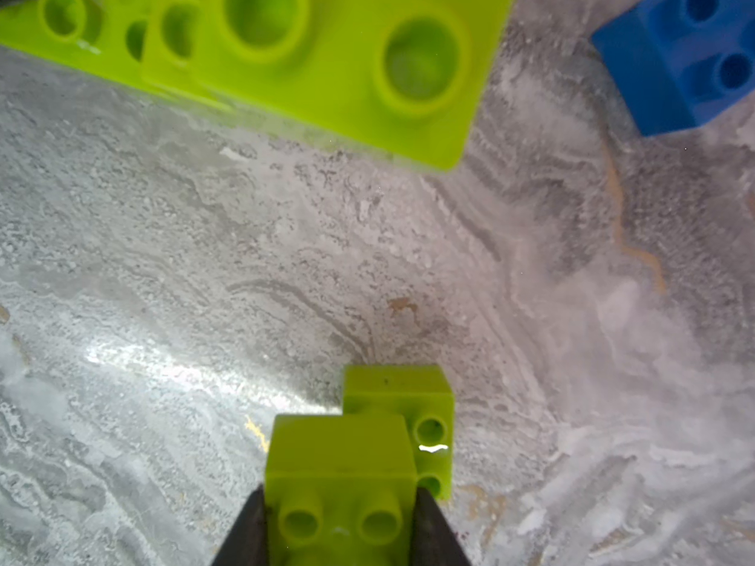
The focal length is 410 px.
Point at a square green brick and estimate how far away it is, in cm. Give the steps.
Pixel: (339, 471)
Edge pixels: (266, 508), (412, 507)
Size in pixels = sqrt((412 - 266)**2 + (508 - 507)**2) = 146 px
Physical size ~ 3.1 cm
Distance = focal length * physical size / size in pixels = 410 * 3.1 / 146 = 8.7 cm
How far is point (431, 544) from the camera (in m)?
0.077
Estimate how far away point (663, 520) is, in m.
0.141
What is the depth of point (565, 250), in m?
0.124
